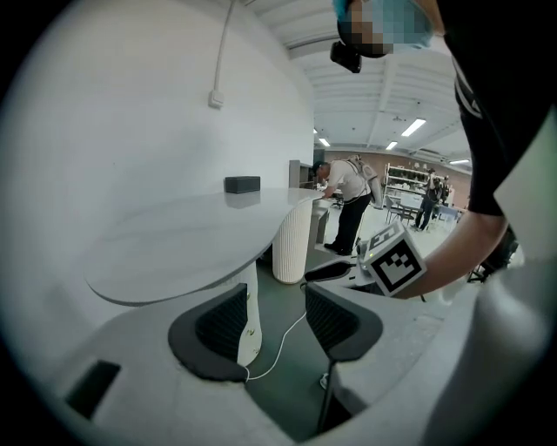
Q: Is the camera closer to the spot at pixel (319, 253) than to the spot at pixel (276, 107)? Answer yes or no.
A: No
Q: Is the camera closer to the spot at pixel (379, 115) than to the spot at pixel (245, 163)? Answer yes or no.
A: No
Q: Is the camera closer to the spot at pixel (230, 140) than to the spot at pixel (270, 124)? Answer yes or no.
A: Yes
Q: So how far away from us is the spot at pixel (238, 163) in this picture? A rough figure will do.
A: ~38 inches
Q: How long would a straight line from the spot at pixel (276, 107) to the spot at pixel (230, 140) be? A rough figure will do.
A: ~32 inches
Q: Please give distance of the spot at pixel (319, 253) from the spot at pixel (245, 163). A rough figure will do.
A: ~56 inches
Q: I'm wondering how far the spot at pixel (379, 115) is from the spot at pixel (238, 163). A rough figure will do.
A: ~150 inches
